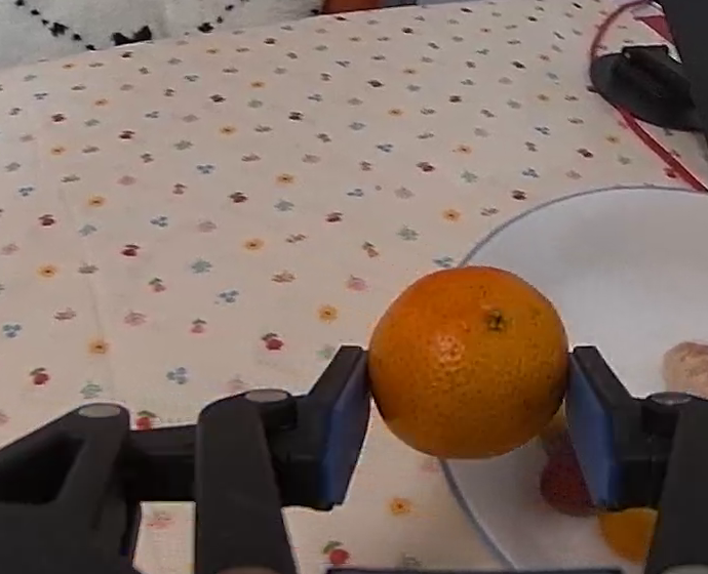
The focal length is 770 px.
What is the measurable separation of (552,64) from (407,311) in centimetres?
34.7

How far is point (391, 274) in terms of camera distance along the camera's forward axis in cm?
30.9

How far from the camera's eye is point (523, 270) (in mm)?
270

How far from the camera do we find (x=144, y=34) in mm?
641

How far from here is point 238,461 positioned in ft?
0.302

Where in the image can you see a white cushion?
[92,11]

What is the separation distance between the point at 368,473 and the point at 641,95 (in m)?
0.296

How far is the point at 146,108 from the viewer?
15.33 inches

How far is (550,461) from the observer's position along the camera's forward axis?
0.230m

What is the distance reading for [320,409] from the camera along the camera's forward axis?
0.395 ft

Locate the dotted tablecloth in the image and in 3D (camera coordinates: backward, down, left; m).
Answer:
[72, 237], at (-0.316, -0.018, 0.123)

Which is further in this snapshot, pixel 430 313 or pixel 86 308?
pixel 86 308

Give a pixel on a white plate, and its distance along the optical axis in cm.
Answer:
(646, 237), 28.8 cm

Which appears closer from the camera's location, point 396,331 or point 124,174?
point 396,331

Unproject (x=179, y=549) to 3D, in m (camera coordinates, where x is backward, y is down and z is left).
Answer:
(-0.220, 0.081, 0.055)

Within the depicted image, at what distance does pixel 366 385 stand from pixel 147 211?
21.0 centimetres

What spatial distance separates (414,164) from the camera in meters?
0.359

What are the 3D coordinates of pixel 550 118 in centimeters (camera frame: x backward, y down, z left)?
(-40.0, -9.2, -10.6)

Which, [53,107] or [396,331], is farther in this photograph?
[53,107]

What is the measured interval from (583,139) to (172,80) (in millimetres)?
229
